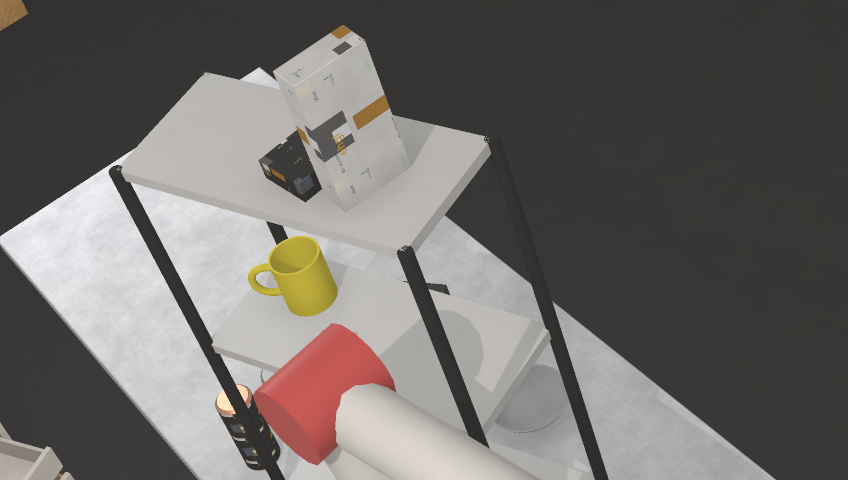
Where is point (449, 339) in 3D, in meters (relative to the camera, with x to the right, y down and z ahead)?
(0.031, 0.120, 2.140)

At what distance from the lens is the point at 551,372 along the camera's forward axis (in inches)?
96.99

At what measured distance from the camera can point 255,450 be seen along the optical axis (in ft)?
7.842

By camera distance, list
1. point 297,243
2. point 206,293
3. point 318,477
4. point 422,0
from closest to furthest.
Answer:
1. point 297,243
2. point 318,477
3. point 206,293
4. point 422,0

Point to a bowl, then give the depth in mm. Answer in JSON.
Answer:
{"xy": [535, 401], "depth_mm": 2455}

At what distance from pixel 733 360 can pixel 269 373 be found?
143.6cm

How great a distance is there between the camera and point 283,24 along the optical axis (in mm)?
4888

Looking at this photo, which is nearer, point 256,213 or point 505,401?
point 256,213

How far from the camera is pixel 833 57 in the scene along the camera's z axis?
4.200 m

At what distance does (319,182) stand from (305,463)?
0.673 m

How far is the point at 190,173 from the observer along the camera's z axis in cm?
200.1

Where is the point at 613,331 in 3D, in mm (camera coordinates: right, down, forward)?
(403, 194, 3777)

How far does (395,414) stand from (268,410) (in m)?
0.146

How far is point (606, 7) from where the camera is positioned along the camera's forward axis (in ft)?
14.968

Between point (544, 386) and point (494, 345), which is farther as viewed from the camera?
point (544, 386)

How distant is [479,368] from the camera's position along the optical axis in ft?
6.870

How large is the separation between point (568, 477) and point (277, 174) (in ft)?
2.168

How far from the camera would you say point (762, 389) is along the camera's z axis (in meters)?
3.563
